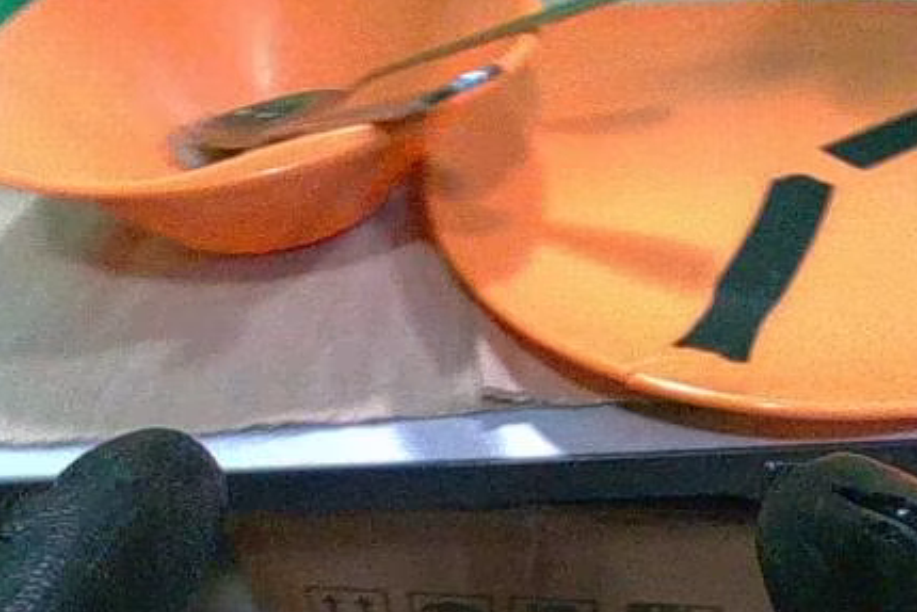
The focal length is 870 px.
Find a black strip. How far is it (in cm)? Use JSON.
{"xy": [768, 259], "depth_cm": 24.3}
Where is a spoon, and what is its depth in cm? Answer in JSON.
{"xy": [269, 120], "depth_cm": 30.1}
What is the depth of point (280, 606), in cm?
52.6
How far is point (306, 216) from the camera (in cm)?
24.7
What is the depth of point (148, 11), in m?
0.322
